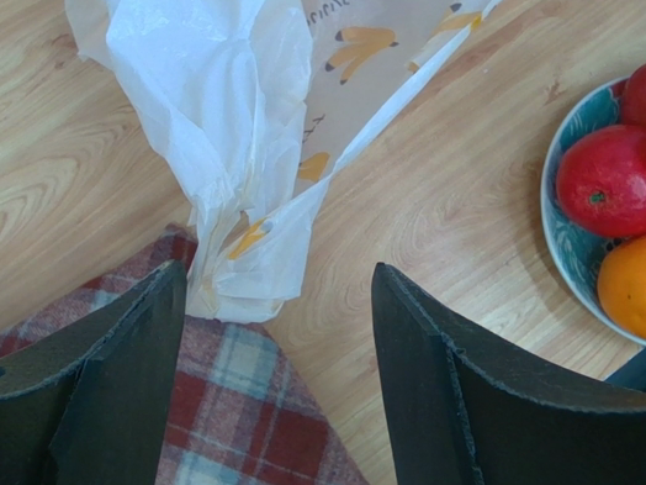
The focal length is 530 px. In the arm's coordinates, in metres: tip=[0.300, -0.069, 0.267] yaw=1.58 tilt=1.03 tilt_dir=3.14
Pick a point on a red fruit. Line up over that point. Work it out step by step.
Red fruit: at (618, 194)
Where the gripper would land: (274, 287)
Error right in the picture ≈ 0.225 m
Error up in the picture ≈ 0.062 m
Picture right, in the arm's axes = (cos(yaw), sin(yaw)) = (cos(1.58), sin(1.58)) = (-0.009, 1.000)
Picture up, in the arm's axes = (-sin(yaw), cos(yaw)) = (-1.000, -0.009)
Move = error right * picture right + error up * picture up = 0.225 * (-0.009, 1.000) + 0.062 * (-1.000, -0.009) = (-0.064, 0.224) m
Target = tip + move = (0.300, -0.069) + (-0.064, 0.224) = (0.236, 0.155) m
Length of the move = sqrt((-0.064)^2 + 0.224^2) = 0.233 m
Lined up already (within 0.02 m)? 0.233 >= 0.02, so no
